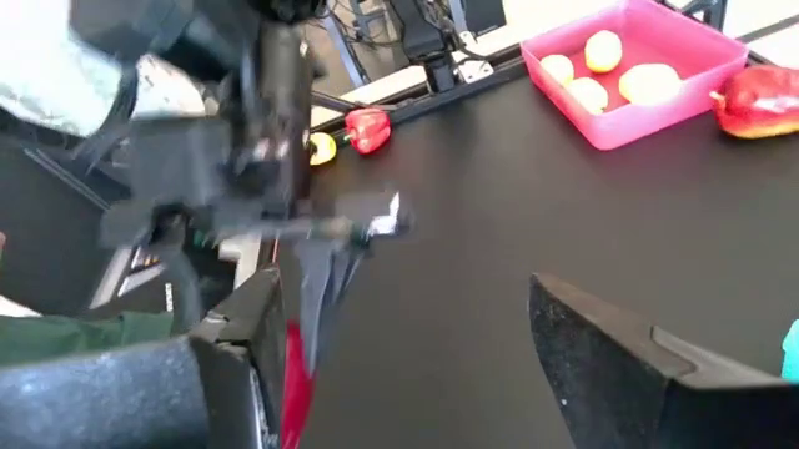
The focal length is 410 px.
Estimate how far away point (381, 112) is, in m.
0.73
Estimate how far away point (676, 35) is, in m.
0.58
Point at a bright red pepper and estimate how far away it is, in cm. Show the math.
Position in the image: (367, 122)
Edge pixels: (363, 108), (374, 150)
Apparent size = √((374 - 363)² + (150 - 108)²) = 43 px
Actual size ≈ 7.7 cm
Distance = focal length × actual size / apparent size = 410 × 7.7 / 43 = 73.4 cm
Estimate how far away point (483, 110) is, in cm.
70.5
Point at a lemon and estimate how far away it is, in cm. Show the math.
Position in the image: (603, 44)
Edge pixels: (603, 30), (603, 71)
Apparent size = 71 - 30 = 41 px
Actual size ≈ 6.1 cm
Distance = focal length × actual size / apparent size = 410 × 6.1 / 41 = 61.0 cm
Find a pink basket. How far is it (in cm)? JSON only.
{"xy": [664, 38], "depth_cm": 60.7}
